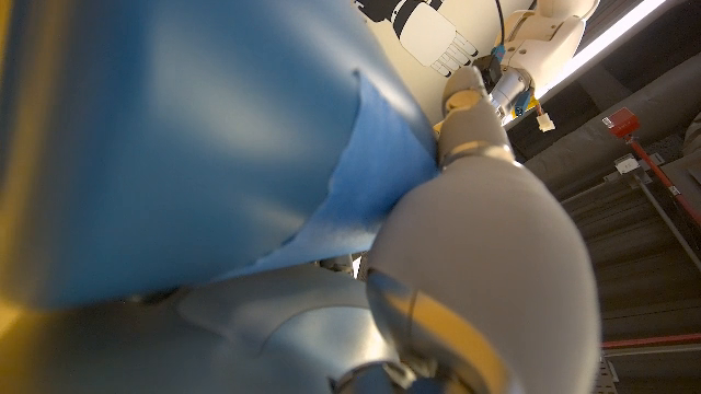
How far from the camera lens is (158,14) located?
0.05 m

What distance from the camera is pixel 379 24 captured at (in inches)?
134.48

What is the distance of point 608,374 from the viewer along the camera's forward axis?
3.994ft

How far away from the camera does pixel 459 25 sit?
3.21 metres

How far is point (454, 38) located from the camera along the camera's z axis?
333.8 centimetres

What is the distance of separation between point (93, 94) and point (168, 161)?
0.02m

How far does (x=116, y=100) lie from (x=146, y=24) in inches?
0.58

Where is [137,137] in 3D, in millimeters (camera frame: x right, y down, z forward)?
(-43, -13, 50)

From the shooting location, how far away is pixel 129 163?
5.1 centimetres

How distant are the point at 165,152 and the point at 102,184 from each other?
0.01 metres

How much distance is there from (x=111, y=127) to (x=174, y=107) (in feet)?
0.04

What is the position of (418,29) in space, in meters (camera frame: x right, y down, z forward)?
(0.995, -2.197, 3.317)

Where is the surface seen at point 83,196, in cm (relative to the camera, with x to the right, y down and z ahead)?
(-5.5, -0.1, 5.1)

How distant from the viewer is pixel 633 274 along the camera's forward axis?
2.33m

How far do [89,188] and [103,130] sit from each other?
0.01m

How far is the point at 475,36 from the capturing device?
10.684ft

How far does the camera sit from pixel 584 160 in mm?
2144
